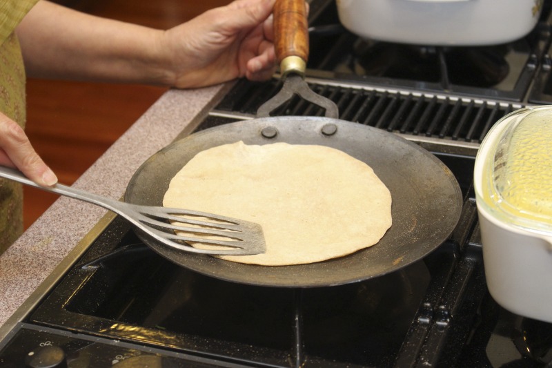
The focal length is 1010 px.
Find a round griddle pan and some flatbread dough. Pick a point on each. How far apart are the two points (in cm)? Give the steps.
Round griddle pan: pixel (368, 144), depth ≈ 84.5 cm
Flatbread dough: pixel (289, 197), depth ≈ 78.9 cm
Offset in the image plane ≈ 8.0 cm
Depth offset = 84.5 - 78.9 = 5.6 cm
Distance = √(offset in the image plane² + depth offset²) = √(8.0² + 5.6²) = 9.8 cm
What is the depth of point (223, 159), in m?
0.83
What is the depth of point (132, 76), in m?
1.04
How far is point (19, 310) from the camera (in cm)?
71.6
